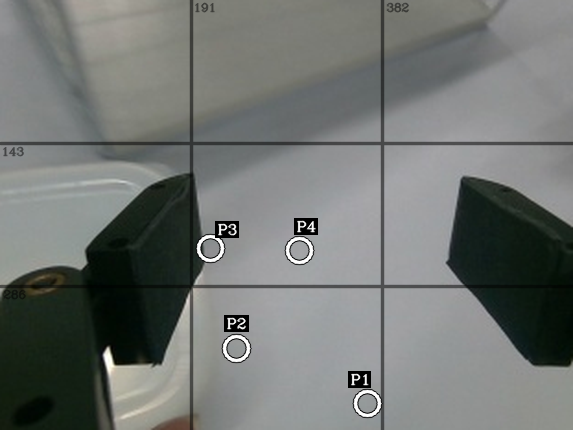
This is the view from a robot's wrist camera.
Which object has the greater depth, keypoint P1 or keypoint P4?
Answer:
keypoint P4
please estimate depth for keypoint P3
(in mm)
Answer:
238
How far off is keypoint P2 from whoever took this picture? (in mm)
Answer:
215
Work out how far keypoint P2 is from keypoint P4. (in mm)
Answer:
69
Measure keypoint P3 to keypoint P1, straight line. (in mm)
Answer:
123
